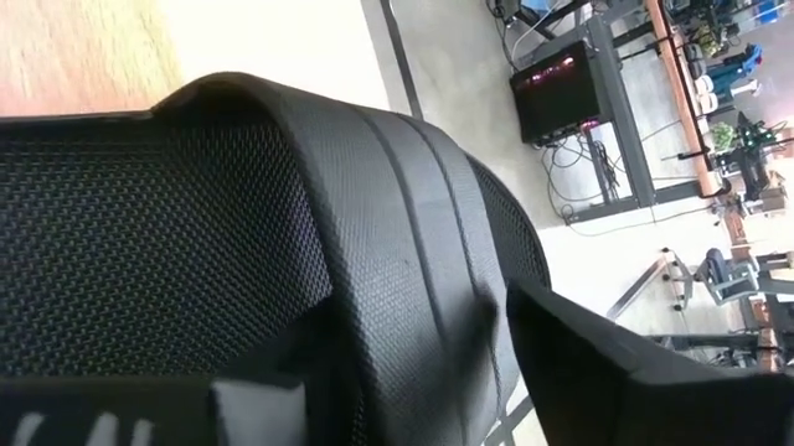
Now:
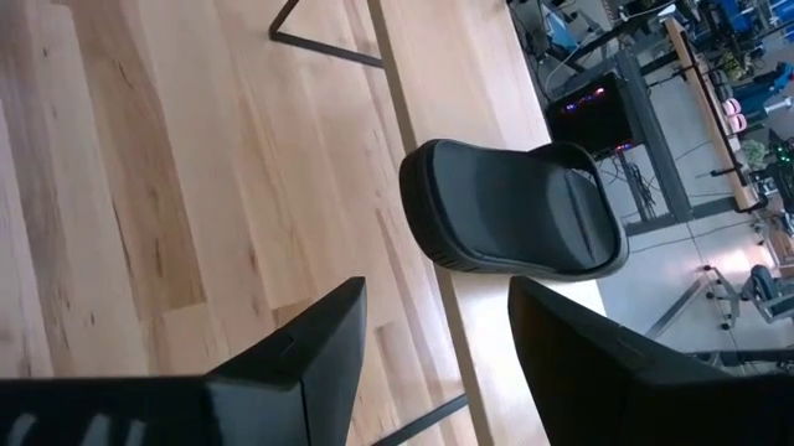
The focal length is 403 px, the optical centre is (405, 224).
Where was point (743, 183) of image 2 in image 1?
[709, 168]
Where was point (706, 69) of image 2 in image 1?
[681, 43]
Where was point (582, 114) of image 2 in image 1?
[548, 86]
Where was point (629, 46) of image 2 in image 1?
[602, 12]
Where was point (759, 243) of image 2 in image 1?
[715, 224]
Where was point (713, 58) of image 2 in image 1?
[689, 32]
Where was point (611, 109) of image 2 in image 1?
[579, 82]
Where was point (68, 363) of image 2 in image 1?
out of view
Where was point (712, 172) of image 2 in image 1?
[679, 155]
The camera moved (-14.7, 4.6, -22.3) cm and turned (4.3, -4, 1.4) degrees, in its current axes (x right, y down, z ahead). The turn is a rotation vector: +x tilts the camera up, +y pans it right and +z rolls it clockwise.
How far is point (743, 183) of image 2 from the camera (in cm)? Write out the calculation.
In image 1: (709, 168)
Lens distortion: small
Corrected for the turn = (709, 168) rotated by (-4.3, 4, -1.4) degrees = (752, 188)
Parallax in x = 752 - 743 = 9 px, too small to triangulate
Estimated depth ≈ 238.5 cm
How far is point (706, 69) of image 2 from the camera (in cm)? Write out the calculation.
In image 1: (681, 43)
Lens distortion: small
Corrected for the turn = (681, 43) rotated by (-4.3, 4, -1.4) degrees = (710, 63)
Parallax in y = 63 - 69 = -6 px, too small to triangulate
Estimated depth ≈ 243.6 cm
